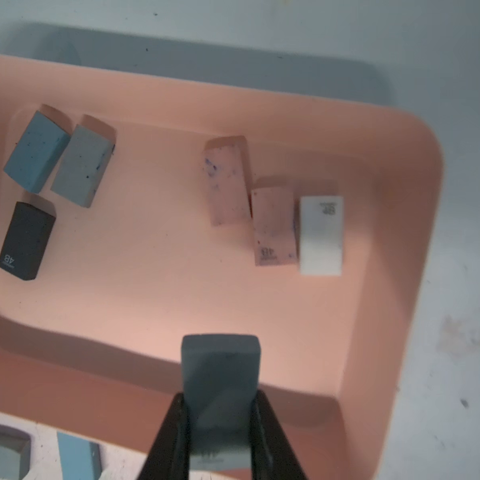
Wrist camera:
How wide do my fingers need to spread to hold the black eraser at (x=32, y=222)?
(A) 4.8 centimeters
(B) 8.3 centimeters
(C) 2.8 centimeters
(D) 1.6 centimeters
C
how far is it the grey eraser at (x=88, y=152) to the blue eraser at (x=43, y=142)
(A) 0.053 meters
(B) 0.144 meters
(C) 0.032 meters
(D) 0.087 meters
C
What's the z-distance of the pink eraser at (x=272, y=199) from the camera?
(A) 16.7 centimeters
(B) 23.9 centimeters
A
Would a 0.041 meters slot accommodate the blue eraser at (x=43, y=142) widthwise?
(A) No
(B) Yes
B
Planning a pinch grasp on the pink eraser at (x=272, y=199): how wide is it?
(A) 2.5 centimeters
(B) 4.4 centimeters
A
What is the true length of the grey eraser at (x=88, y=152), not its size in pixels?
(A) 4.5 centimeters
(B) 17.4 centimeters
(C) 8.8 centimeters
A
